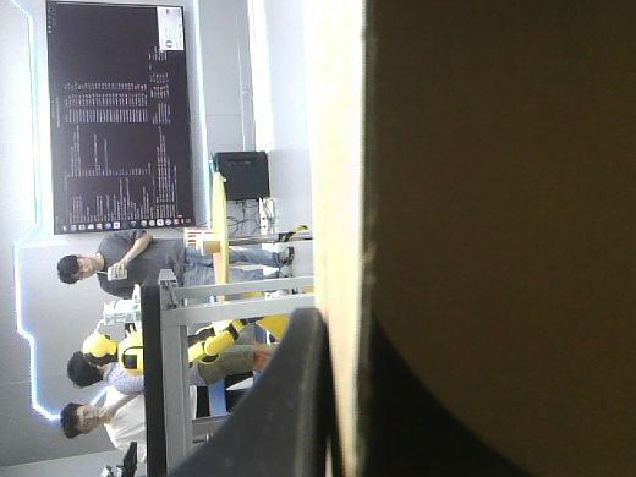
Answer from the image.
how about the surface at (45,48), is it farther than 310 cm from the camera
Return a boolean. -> true
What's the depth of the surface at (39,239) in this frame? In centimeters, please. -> 503.4 cm
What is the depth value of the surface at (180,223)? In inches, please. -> 209.5 in
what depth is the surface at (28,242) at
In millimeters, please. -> 5015 mm
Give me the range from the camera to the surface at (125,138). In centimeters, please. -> 515.7 cm
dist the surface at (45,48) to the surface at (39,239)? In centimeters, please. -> 157.1 cm
